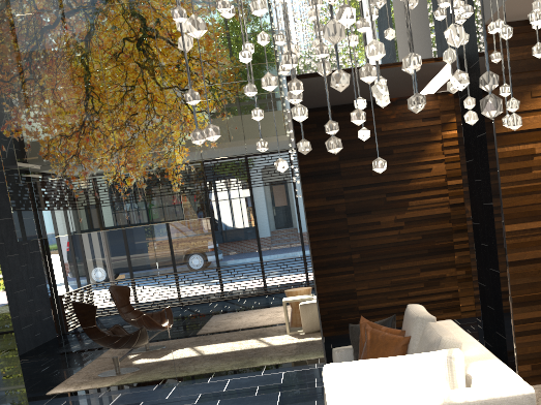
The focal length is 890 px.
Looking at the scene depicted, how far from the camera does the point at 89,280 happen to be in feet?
27.6

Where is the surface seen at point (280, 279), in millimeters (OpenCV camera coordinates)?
(95, 714, 8336)

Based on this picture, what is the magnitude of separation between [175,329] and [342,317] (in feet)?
11.1

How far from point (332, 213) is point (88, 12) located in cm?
459

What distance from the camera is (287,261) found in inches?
328

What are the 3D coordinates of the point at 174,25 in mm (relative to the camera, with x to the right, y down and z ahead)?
(-727, -1339, 7463)

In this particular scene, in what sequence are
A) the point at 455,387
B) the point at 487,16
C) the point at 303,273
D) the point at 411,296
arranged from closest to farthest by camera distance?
the point at 455,387, the point at 487,16, the point at 303,273, the point at 411,296

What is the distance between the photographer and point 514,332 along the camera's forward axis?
687 cm

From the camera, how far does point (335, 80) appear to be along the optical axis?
6.07 feet

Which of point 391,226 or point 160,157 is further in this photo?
point 391,226

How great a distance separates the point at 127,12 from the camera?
7.48 m

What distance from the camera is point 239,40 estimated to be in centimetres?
744

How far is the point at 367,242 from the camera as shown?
11.2 m

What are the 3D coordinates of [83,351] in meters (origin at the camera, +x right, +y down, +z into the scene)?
(-1.74, 1.40, 8.42)

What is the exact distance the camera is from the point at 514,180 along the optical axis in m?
6.87

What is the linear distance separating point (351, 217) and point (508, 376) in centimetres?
698

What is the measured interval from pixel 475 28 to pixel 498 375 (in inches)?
145

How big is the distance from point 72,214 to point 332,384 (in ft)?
12.6

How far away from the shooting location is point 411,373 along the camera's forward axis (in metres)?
4.20

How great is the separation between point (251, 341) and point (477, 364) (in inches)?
153

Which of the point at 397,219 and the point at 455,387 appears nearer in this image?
the point at 455,387

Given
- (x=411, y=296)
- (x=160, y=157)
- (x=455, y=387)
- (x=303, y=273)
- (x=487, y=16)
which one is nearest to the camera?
(x=455, y=387)

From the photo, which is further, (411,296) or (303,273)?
(411,296)
